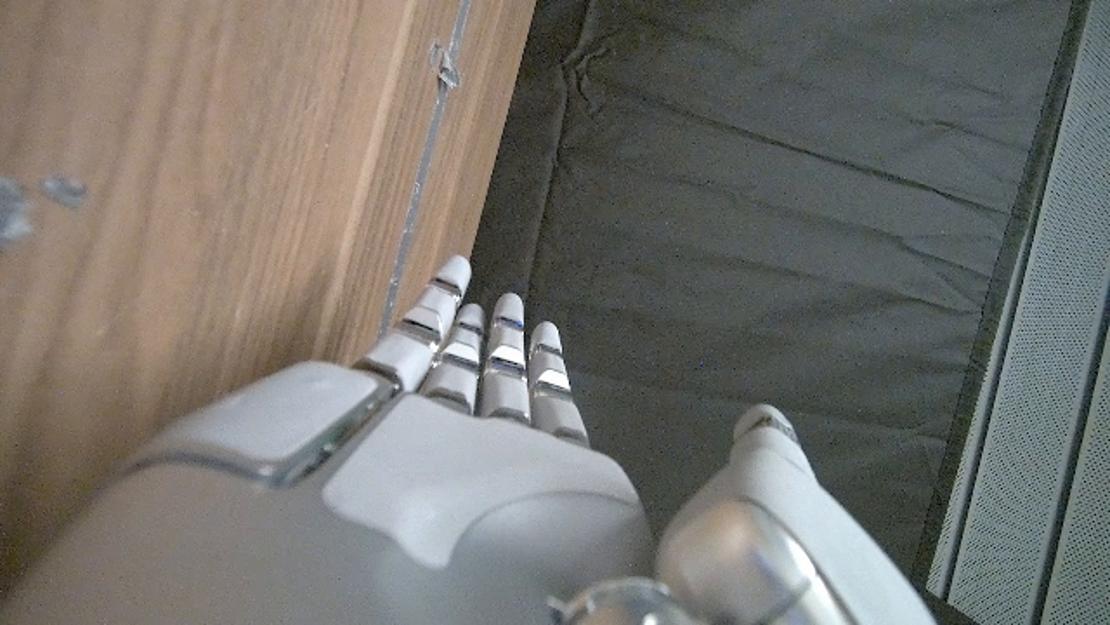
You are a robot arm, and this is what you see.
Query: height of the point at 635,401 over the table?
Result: 0.293 m
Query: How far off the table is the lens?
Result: 0.105 m
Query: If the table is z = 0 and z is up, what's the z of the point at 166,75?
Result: 0.000 m
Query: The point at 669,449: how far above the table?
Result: 0.367 m
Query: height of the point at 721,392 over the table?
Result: 0.425 m
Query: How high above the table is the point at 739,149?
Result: 0.348 m
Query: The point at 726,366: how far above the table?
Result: 0.420 m
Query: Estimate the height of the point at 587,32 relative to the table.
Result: 0.082 m
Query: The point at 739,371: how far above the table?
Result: 0.443 m
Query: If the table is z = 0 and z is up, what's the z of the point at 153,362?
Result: 0.000 m
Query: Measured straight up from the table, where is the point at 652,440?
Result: 0.337 m
